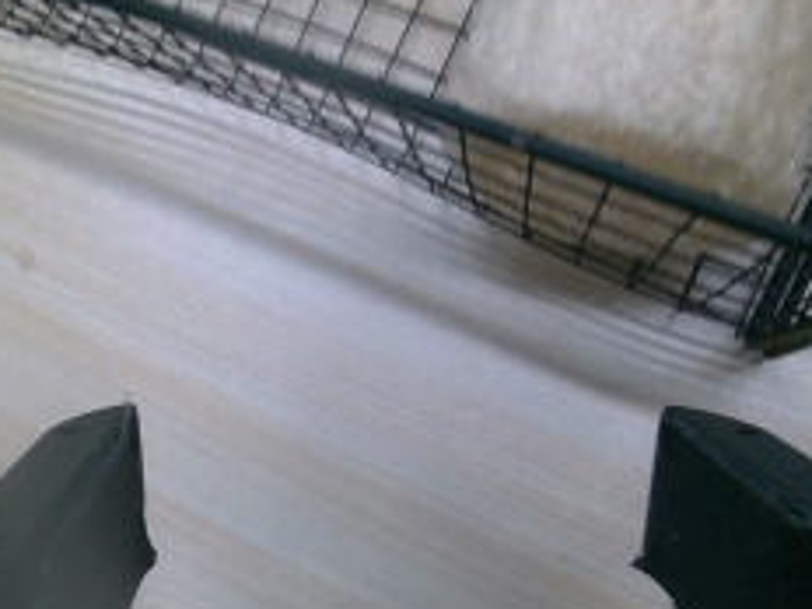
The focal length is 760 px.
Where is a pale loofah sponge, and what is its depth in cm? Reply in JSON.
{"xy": [659, 75], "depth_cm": 11.9}
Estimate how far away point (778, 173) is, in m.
0.125
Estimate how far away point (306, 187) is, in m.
0.203
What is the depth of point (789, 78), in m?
0.122
